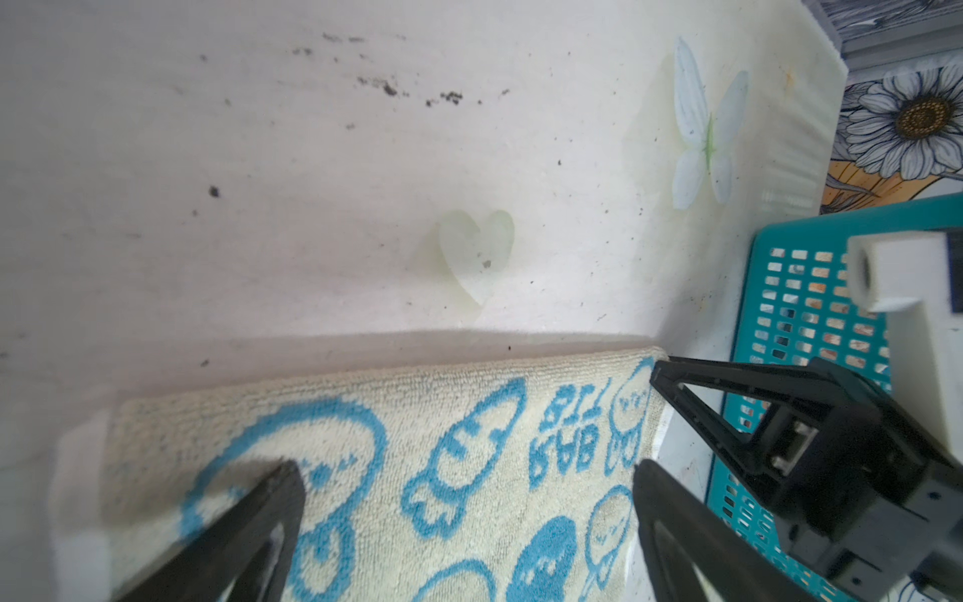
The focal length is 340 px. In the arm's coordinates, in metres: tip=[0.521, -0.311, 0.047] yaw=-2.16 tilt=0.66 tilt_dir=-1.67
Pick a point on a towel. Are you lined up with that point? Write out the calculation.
Towel: pixel (466, 469)
Going straight down, the gripper lands at: (420, 435)
Offset right in the image ≈ 0.020 m
Offset up in the image ≈ -0.021 m
Image right, in the arm's axes = (cos(yaw), sin(yaw)) = (cos(-2.16), sin(-2.16)) = (-0.556, -0.831)
Image up, in the arm's axes = (-sin(yaw), cos(yaw)) = (0.831, -0.556)
Move = offset right × image right + offset up × image up = 0.020 × (-0.556, -0.831) + (-0.021) × (0.831, -0.556) = (-0.029, -0.005) m
Target = tip + move = (0.521, -0.311) + (-0.029, -0.005) = (0.492, -0.316) m
Length of the move = √((-0.029)² + (-0.005)²) = 0.029 m
Lined up (within 0.02 m)? 0.029 ≥ 0.02, so no
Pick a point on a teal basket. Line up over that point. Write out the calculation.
Teal basket: pixel (800, 320)
Going straight down, the gripper lands at: (420, 435)
Offset right in the image ≈ 0.298 m
Offset up in the image ≈ 0.000 m
Image right, in the arm's axes = (cos(yaw), sin(yaw)) = (cos(-2.16), sin(-2.16)) = (-0.556, -0.831)
Image up, in the arm's axes = (-sin(yaw), cos(yaw)) = (0.831, -0.556)
Move = offset right × image right + offset up × image up = 0.298 × (-0.556, -0.831) + 0.000 × (0.831, -0.556) = (-0.166, -0.248) m
Target = tip + move = (0.521, -0.311) + (-0.166, -0.248) = (0.355, -0.559) m
Length of the move = √((-0.166)² + (-0.248)²) = 0.298 m
Lined up to begin with (within 0.02 m)? 0.298 ≥ 0.02, so no
